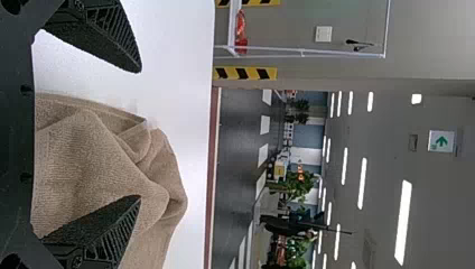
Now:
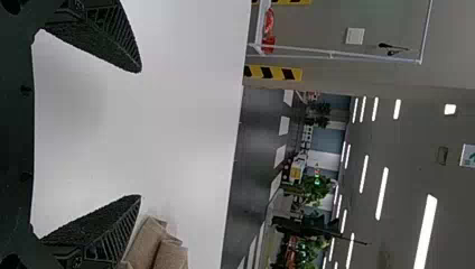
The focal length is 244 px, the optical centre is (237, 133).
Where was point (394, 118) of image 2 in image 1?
[368, 110]
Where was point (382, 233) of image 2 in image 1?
[365, 221]
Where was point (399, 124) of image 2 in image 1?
[373, 116]
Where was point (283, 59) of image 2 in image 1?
[257, 60]
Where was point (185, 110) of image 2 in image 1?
[152, 113]
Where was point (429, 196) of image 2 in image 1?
[404, 181]
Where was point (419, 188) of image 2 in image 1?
[396, 175]
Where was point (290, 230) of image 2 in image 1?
[279, 227]
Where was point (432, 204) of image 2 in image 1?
[408, 188]
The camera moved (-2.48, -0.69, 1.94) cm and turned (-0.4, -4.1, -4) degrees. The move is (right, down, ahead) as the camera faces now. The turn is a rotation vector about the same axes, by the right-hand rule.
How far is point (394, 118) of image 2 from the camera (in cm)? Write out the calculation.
In image 1: (368, 110)
Lens distortion: small
Corrected for the turn = (368, 110) rotated by (0.4, 4.1, 4) degrees = (393, 117)
Parallax in x = 393 − 394 = -1 px, too small to triangulate
Depth by eye ≈ 577.6 cm
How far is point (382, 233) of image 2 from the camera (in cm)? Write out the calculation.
In image 1: (365, 221)
Lens distortion: small
Corrected for the turn = (365, 221) rotated by (0.4, 4.1, 4) degrees = (381, 232)
Parallax in x = 381 − 382 = -1 px, too small to triangulate
Depth by eye ≈ 531.1 cm
